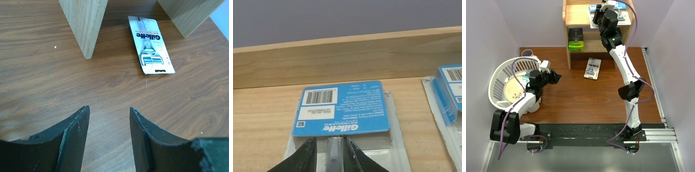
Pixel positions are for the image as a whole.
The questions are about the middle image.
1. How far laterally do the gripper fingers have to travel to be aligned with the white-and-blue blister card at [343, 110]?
right: 12 mm
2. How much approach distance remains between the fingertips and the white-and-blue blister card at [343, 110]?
45 mm
